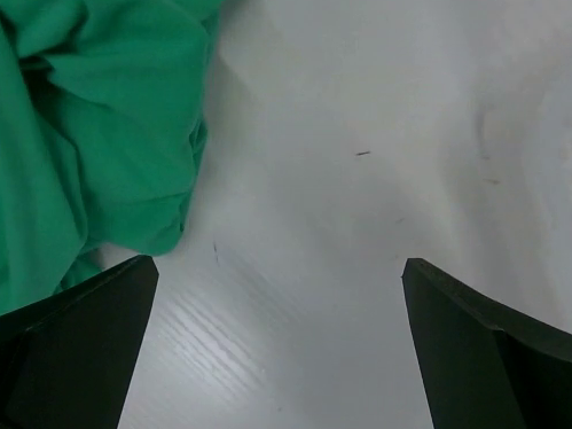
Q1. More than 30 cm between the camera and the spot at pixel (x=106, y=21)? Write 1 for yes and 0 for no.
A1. 0

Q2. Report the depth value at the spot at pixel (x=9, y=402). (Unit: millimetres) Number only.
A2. 76

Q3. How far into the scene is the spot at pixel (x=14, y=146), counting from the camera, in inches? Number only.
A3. 6.5

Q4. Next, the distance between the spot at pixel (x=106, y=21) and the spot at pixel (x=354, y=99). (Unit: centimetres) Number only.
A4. 12.9

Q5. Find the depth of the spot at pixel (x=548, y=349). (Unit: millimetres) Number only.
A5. 73

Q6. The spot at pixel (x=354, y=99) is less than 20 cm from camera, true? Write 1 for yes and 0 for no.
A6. 0

